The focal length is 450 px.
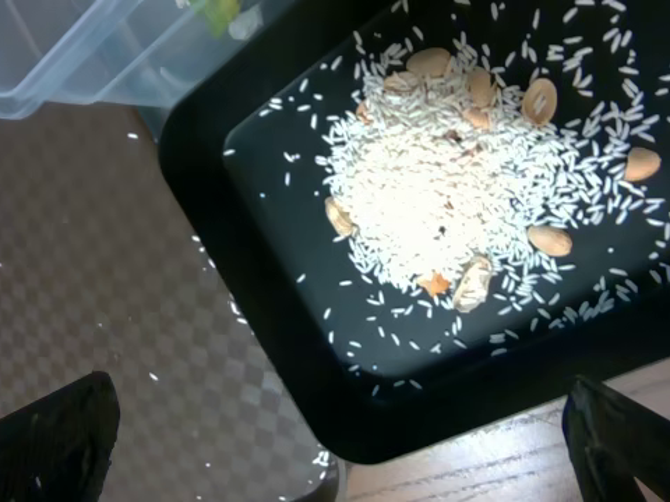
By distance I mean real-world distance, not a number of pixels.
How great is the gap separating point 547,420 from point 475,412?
0.045m

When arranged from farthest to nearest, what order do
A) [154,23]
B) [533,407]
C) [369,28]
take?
[369,28] > [533,407] > [154,23]

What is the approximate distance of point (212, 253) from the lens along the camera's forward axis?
0.225 metres

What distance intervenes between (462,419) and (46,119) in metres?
0.294

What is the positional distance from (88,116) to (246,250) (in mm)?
132

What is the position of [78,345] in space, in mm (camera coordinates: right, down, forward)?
(-174, 64, 305)

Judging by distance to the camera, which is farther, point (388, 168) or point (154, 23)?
point (388, 168)

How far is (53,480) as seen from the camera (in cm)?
7.6

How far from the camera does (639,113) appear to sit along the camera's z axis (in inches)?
6.93

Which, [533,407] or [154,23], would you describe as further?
[533,407]

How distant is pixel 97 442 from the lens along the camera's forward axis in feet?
0.288

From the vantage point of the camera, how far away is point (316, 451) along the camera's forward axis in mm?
259

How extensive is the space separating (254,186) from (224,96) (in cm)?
5.0

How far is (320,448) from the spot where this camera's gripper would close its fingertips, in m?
0.180

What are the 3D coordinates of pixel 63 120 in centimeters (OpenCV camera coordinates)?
(-16.6, -8.0, 27.5)

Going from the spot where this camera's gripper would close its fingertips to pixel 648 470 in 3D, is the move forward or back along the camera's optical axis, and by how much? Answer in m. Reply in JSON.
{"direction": "back", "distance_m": 0.027}

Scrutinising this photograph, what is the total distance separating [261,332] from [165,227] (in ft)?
0.303

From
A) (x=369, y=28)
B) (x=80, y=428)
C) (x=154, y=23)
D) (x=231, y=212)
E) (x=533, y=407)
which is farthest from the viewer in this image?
(x=231, y=212)

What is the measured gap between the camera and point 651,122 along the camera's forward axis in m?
0.175

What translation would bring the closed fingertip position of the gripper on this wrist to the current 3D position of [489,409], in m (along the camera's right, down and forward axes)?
(0.066, 0.033, 0.099)

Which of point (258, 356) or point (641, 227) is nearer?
point (641, 227)

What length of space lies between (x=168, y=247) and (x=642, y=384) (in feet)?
0.823

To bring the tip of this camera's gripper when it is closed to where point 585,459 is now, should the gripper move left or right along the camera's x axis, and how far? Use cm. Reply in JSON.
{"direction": "right", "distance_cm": 4.7}

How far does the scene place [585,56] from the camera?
0.587ft

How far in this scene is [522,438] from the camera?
0.219 metres

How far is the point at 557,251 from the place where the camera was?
0.196m

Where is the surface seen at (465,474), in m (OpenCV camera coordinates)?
(0.067, 0.115, 0.232)
